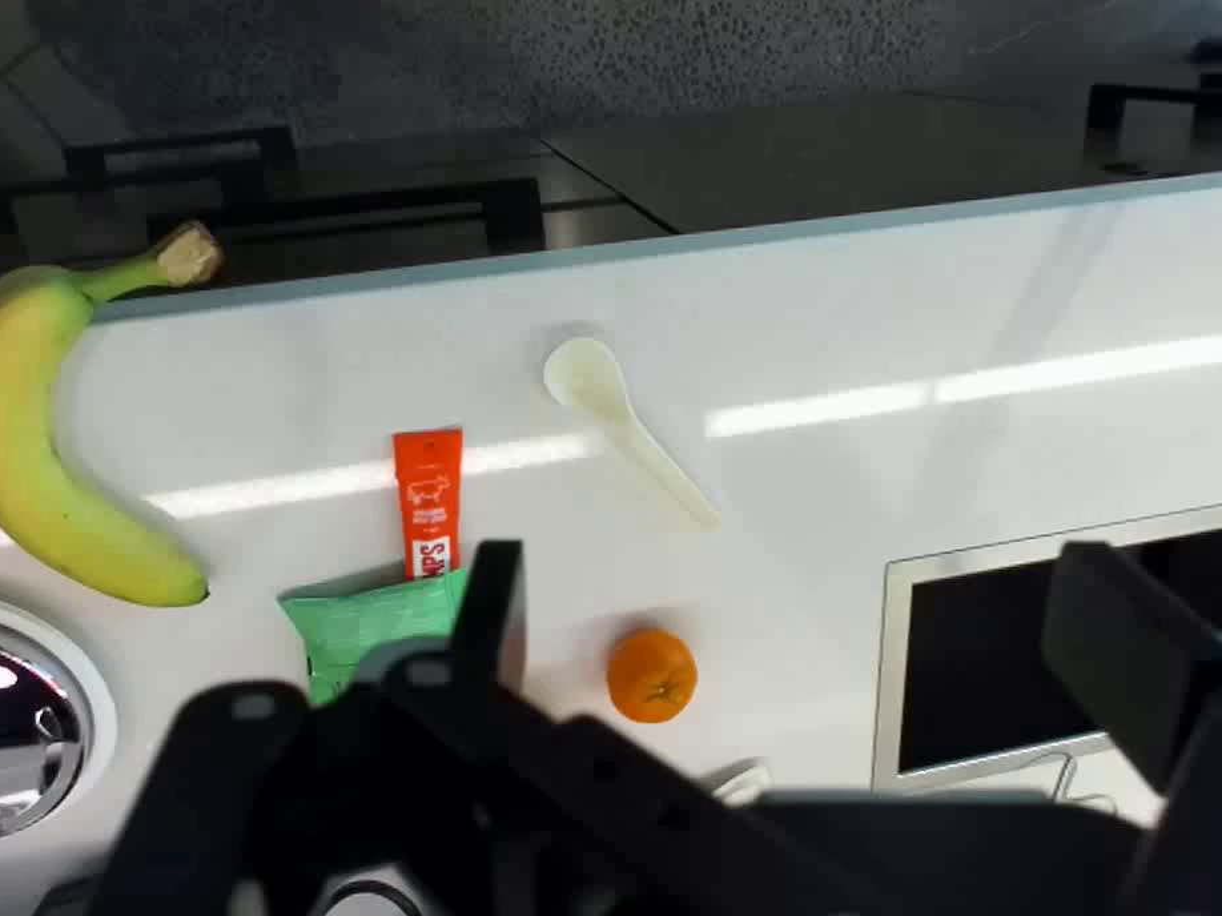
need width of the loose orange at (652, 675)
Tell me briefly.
My estimate is 2.1 inches.
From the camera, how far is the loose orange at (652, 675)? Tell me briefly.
The loose orange at (652, 675) sits about 22.0 inches away.
